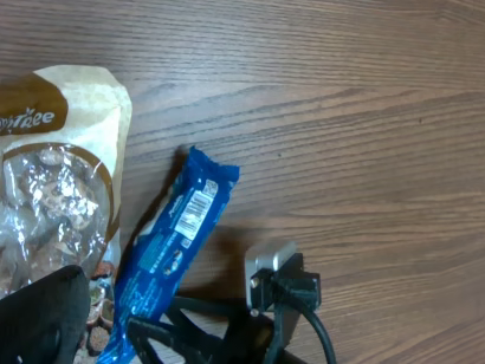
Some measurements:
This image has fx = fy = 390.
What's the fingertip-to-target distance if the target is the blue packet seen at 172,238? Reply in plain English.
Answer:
216 mm in a straight line.
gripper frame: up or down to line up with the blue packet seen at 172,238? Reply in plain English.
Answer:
Move down.
